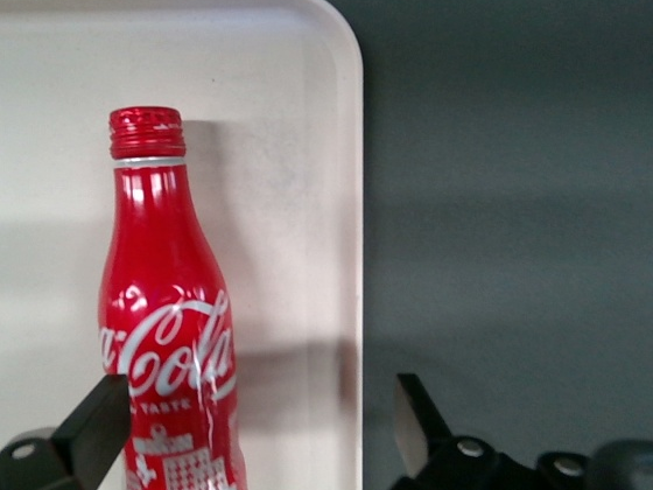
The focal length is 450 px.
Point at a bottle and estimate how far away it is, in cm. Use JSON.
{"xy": [164, 306], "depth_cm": 15.3}
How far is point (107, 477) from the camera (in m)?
0.219
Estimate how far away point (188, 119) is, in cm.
19.9
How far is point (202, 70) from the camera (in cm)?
19.7
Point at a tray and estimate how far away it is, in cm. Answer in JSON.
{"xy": [16, 75], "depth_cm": 19.5}
